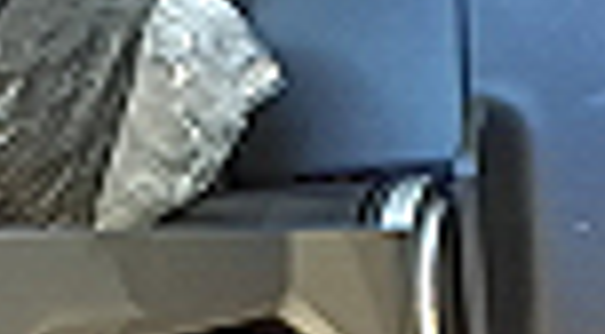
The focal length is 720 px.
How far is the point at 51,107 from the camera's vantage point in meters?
0.310

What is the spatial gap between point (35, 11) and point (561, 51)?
0.268m

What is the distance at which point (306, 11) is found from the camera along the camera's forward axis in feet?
1.720

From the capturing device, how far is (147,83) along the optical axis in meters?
0.360

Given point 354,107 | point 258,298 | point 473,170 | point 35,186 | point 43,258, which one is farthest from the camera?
point 354,107

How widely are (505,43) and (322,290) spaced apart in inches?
8.22

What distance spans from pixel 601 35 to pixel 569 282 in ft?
0.455

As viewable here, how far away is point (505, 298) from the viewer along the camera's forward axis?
0.377 meters

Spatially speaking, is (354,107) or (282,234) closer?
(282,234)

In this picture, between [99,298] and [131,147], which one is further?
[131,147]

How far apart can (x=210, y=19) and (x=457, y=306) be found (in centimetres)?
21.1

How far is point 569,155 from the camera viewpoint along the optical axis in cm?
38.1

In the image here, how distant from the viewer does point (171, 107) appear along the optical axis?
37.7cm

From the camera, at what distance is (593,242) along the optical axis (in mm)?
368

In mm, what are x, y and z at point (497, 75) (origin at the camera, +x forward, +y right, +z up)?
(409, 114, 53)

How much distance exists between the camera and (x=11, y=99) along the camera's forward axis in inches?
11.69

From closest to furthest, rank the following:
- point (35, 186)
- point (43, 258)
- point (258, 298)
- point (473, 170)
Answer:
point (43, 258) < point (258, 298) < point (35, 186) < point (473, 170)

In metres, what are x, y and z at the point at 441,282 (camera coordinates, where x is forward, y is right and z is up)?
(0.343, 0.068, -0.056)

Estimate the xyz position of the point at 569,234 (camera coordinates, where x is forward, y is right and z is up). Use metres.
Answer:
(0.374, 0.143, -0.037)

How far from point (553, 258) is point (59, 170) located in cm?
24.7

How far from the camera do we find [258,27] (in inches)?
21.21

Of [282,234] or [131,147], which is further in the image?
[131,147]

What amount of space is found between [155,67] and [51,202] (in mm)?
89
